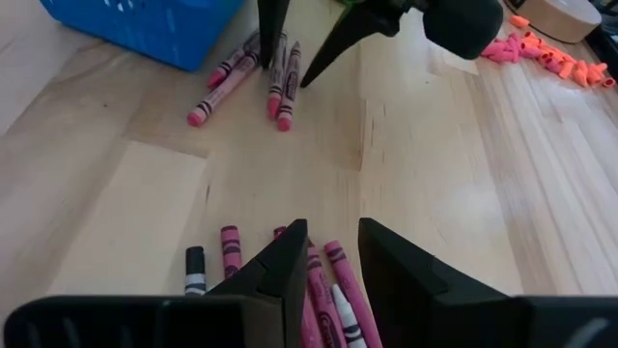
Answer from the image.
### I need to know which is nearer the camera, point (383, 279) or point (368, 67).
Point (383, 279).

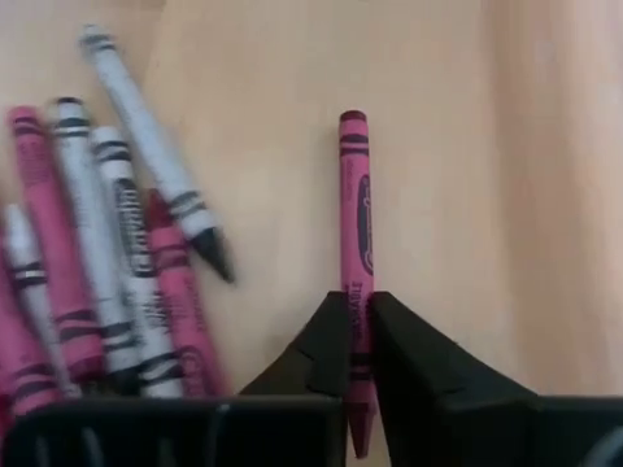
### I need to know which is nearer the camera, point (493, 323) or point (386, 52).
Point (493, 323).

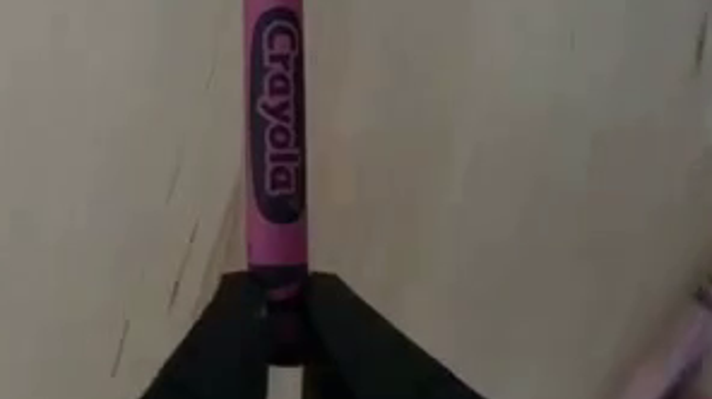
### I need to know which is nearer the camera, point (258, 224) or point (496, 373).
Point (258, 224).

